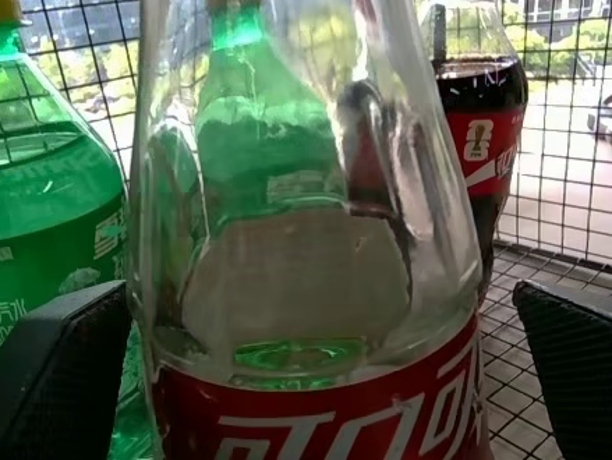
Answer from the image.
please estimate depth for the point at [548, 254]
I'd say 310 millimeters.

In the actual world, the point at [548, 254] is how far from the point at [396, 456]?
Somewhere around 272 millimeters.

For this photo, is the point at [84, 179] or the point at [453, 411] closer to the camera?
The nearer one is the point at [453, 411].

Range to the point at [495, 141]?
Approximately 208 millimeters.

